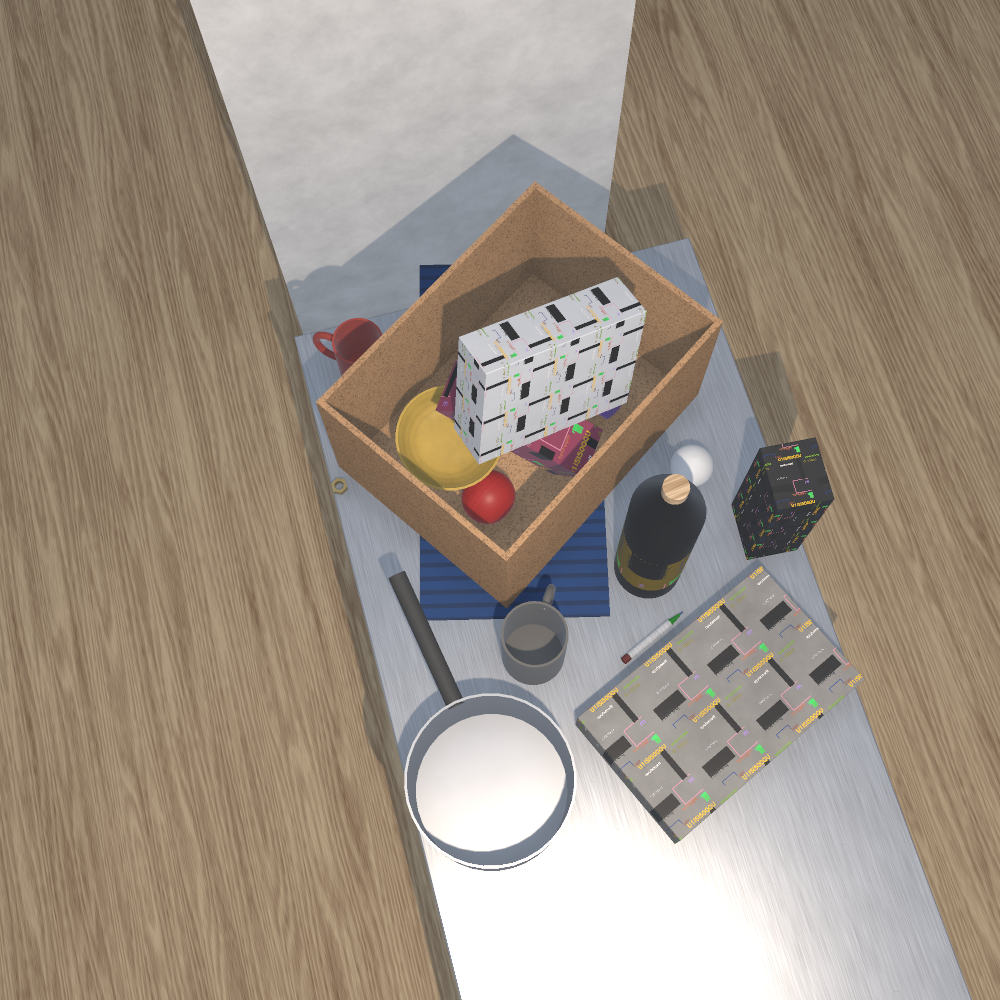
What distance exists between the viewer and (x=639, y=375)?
1.775 metres

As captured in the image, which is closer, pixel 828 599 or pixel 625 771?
pixel 625 771

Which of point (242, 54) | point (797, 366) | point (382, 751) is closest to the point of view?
point (242, 54)

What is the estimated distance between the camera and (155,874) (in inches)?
85.80

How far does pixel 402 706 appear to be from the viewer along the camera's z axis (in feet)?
5.363

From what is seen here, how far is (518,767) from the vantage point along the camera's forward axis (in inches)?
63.18

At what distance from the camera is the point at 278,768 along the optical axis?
223.6cm

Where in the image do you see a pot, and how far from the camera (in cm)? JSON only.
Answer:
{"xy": [484, 767], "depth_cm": 160.5}

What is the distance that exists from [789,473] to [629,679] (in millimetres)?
319

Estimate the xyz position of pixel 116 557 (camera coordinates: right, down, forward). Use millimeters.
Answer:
(-703, 105, 2361)

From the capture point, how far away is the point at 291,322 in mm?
2514

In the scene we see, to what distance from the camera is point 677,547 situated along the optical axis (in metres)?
1.465

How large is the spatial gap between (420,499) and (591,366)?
10.10 inches

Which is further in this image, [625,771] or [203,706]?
[203,706]

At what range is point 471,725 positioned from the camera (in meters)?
1.622

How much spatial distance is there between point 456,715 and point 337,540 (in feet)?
2.773

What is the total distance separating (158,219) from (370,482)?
118.8cm

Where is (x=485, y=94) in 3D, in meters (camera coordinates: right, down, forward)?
(-0.022, -0.613, 1.948)

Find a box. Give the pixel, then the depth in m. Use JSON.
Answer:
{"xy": [781, 498], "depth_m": 1.501}
